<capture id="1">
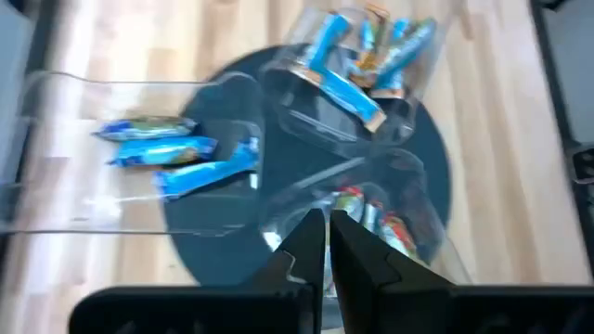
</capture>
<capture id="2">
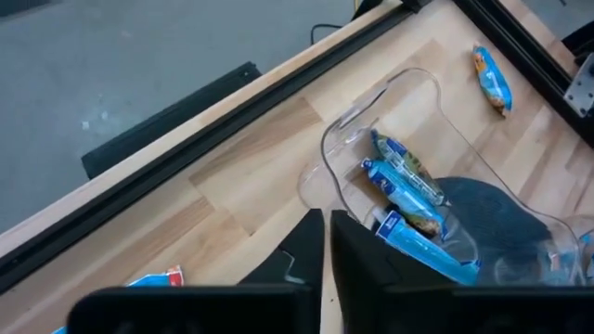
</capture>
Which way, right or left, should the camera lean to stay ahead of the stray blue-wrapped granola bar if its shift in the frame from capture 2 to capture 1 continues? Left
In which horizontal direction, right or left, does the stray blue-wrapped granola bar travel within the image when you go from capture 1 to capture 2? Right
